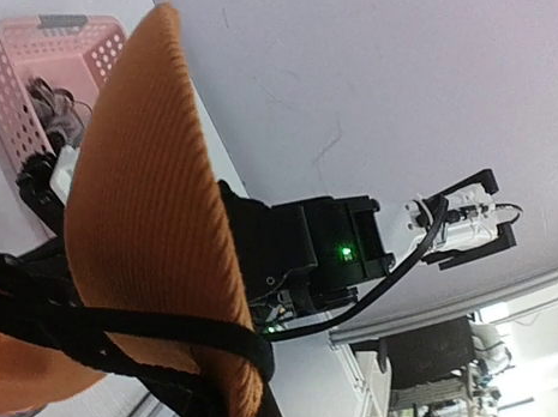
Looking at this photo, what's the depth of the point at x=139, y=179? A rough figure will do.
8 centimetres

The point at x=372, y=253 is how far from the camera? A rough figure will do.
31 centimetres

I'd like the distance from the camera to the point at x=136, y=392. A rough figure will do.
43 centimetres

Please compute the straight-line distance between the point at x=372, y=253 and the point at x=139, y=179. A rough figure will do.
25 centimetres

What depth would a depth sensor at the camera report for the point at x=147, y=179? A rough figure will do.
8 centimetres

Which is the more distant of the point at x=233, y=398 and the point at x=319, y=261?
the point at x=319, y=261

The point at x=456, y=218 — depth? A rough figure will do.
36 centimetres

Please determine how far apart the point at x=456, y=218 and the point at x=319, y=261 are. A rough figure will do.
16 centimetres

